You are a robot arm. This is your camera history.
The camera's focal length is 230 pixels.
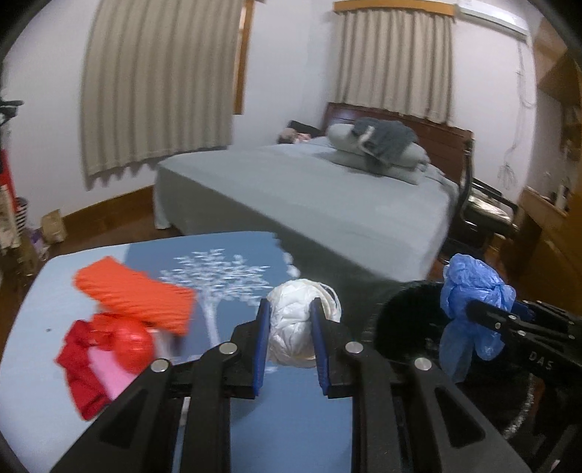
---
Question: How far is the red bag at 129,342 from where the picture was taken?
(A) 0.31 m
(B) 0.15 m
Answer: B

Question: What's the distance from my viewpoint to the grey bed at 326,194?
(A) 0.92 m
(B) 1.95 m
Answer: A

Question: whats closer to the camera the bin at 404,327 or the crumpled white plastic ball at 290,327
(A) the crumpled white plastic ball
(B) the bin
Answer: A

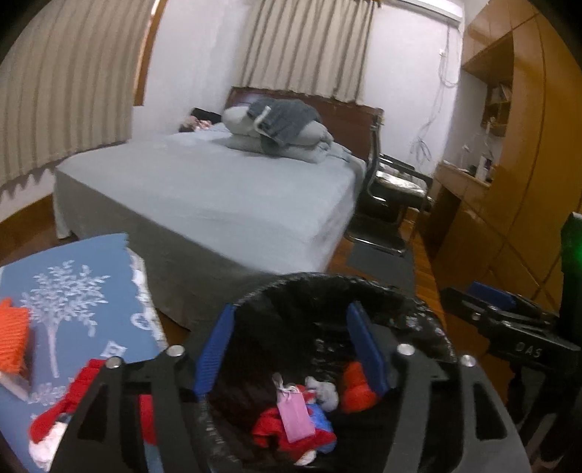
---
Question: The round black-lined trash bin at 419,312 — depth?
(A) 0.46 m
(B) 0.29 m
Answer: B

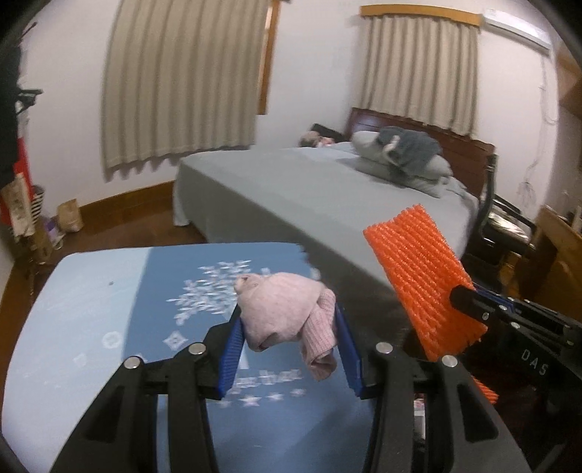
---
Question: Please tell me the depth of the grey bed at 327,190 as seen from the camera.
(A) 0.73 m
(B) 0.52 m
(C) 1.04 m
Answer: C

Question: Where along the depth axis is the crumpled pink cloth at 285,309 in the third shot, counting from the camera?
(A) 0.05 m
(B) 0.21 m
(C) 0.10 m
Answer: C

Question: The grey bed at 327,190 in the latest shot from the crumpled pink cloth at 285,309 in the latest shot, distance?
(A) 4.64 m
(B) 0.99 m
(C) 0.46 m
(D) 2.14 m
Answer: B

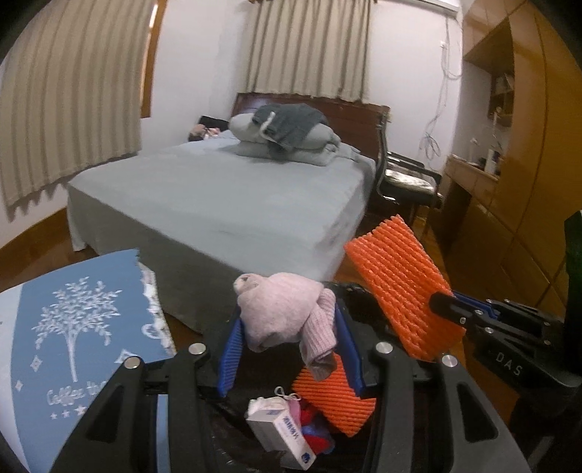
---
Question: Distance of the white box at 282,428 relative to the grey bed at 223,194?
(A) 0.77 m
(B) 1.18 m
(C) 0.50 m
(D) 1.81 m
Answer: A

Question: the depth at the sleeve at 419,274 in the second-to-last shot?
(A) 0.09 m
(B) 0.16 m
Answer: B

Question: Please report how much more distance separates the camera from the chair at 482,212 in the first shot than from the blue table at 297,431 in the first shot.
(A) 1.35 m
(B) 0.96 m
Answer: B

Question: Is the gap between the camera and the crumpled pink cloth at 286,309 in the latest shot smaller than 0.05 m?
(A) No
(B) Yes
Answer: A

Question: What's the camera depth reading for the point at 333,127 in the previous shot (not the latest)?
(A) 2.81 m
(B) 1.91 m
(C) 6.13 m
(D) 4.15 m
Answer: A

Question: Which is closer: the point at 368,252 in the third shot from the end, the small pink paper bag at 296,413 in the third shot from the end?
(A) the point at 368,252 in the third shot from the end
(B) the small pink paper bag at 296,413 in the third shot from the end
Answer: B

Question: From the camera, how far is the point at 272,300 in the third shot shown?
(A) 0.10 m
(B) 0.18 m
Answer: A

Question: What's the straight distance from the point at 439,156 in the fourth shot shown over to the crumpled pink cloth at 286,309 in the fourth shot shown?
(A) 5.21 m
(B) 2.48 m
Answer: B

